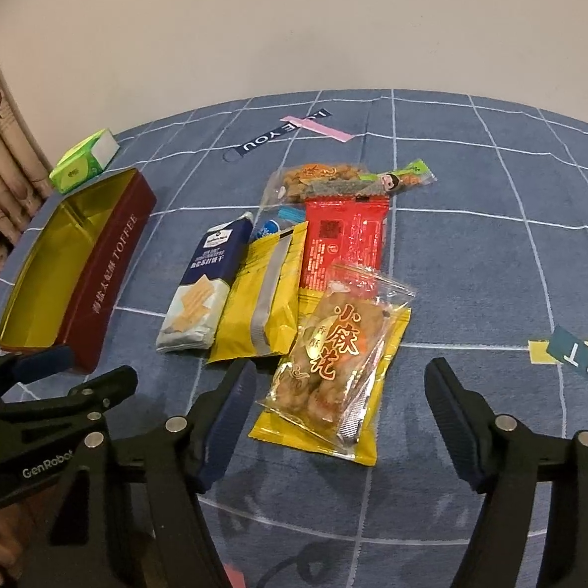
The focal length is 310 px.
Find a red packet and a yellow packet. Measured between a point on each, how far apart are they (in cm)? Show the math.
Red packet: pixel (346, 231), depth ≈ 20.6 cm
Yellow packet: pixel (257, 323), depth ≈ 17.7 cm
Difference in the image plane ≈ 7.9 cm
Depth difference = 20.6 − 17.7 = 2.9 cm
Total distance = √(difference in the image plane² + depth difference²) = √(7.9² + 2.9²) = 8.4 cm
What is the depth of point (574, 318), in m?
0.183
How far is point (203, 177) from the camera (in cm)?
33.0
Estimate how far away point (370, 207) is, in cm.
21.1
